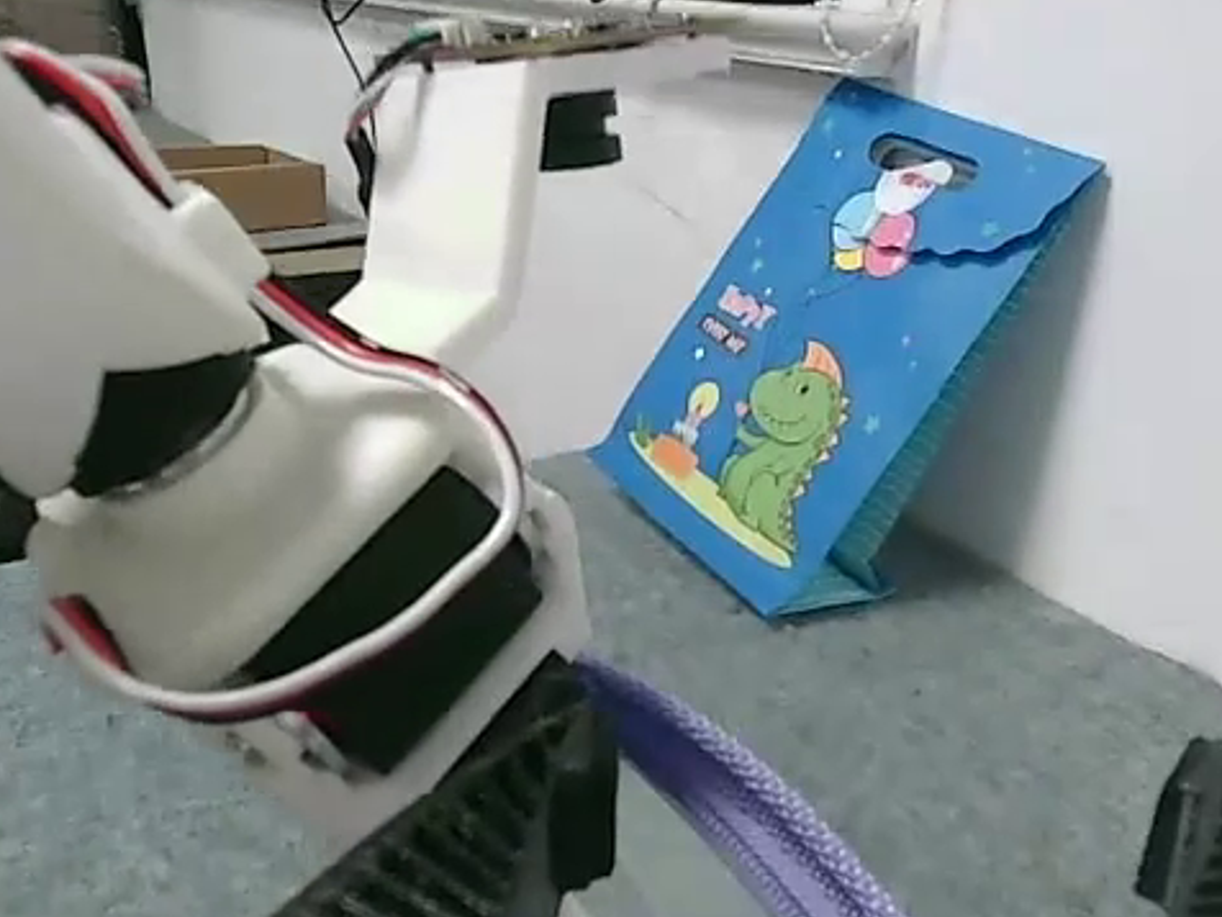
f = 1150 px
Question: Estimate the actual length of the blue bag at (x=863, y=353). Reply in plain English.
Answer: I'd put the blue bag at (x=863, y=353) at 10.1 inches.

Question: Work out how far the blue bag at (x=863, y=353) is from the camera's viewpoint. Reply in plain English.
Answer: Close to 22.6 inches.

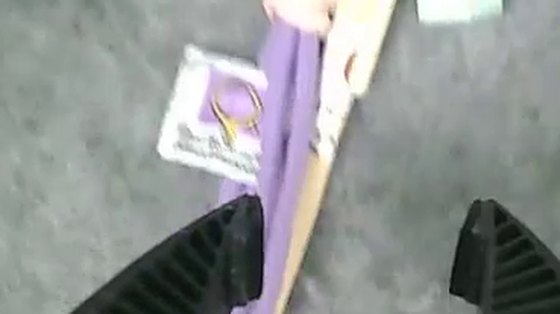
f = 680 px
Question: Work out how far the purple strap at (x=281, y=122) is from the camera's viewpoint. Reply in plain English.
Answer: Close to 6.8 inches.

